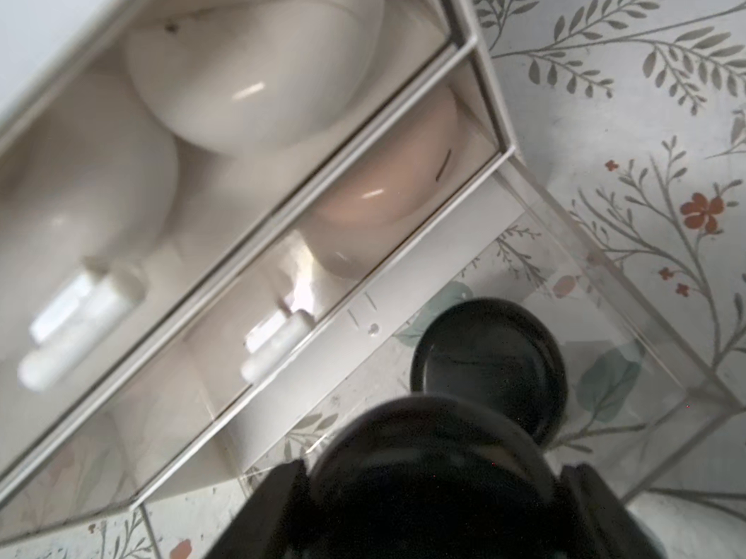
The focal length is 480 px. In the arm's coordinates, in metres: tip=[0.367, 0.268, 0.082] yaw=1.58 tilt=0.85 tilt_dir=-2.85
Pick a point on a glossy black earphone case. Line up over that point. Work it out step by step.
Glossy black earphone case: at (426, 550)
Going straight down, the gripper lands at: (440, 489)
Offset right in the image ≈ 0.003 m
Offset up in the image ≈ -0.005 m
Image right, in the arm's axes = (cos(yaw), sin(yaw)) = (cos(1.58), sin(1.58)) = (-0.009, 1.000)
Image up, in the arm's axes = (-sin(yaw), cos(yaw)) = (-1.000, -0.009)
Move = offset right * image right + offset up * image up = 0.003 * (-0.009, 1.000) + (-0.005) * (-1.000, -0.009) = (0.005, 0.003) m
Target = tip + move = (0.367, 0.268) + (0.005, 0.003) = (0.372, 0.271) m
Length of the move = sqrt(0.005^2 + 0.003^2) = 0.006 m
Already lined up (within 0.02 m)? 0.006 < 0.02, so yes
